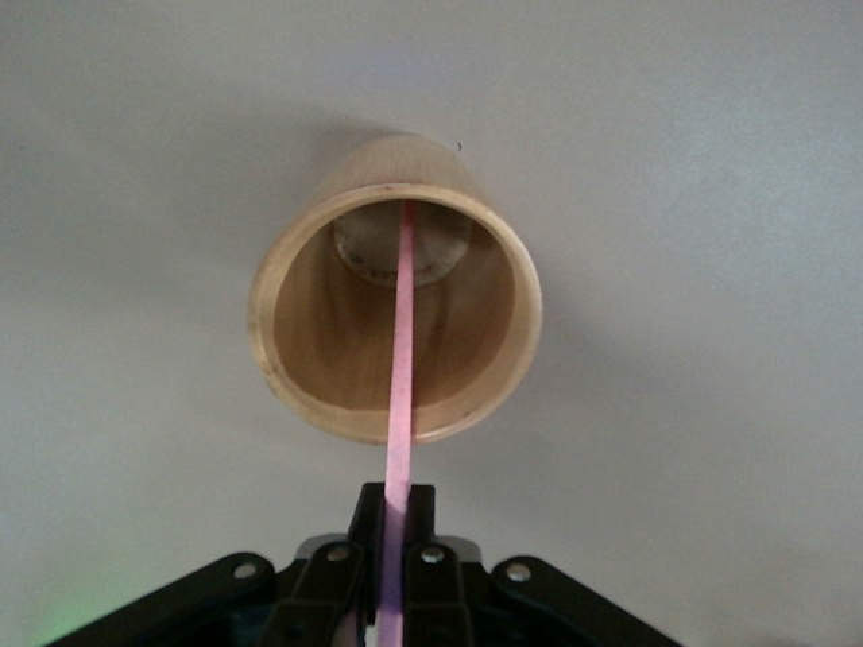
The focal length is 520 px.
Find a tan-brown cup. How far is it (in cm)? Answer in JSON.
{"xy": [321, 302], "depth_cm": 18.4}
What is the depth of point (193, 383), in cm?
28.5
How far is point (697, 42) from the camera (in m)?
0.223
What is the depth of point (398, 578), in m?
0.128
